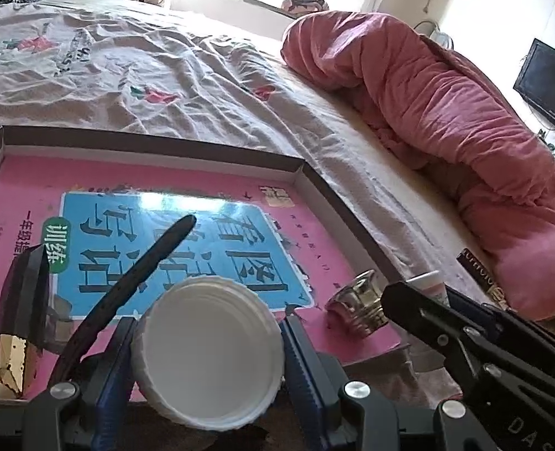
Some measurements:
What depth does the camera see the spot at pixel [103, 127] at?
around 313 mm

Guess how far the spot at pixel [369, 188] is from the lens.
around 428 mm

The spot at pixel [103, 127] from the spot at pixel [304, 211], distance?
around 226 mm

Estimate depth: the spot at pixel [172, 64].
around 534 mm

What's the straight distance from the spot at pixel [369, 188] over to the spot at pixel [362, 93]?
around 572 mm

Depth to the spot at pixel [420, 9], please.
around 2691 mm

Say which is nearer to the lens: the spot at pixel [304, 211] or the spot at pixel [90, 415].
the spot at pixel [90, 415]

